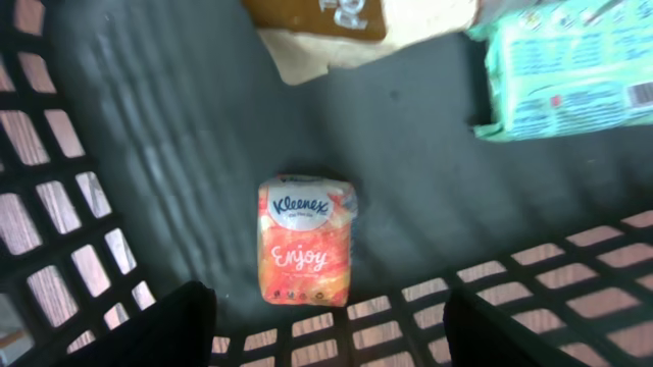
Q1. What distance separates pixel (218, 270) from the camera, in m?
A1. 0.216m

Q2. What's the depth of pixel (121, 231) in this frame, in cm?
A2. 19.1cm

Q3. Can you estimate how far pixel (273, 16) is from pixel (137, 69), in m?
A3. 0.096m

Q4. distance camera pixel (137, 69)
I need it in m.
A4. 0.191m

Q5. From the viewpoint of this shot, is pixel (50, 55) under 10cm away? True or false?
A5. false

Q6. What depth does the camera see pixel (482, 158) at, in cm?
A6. 20.9cm

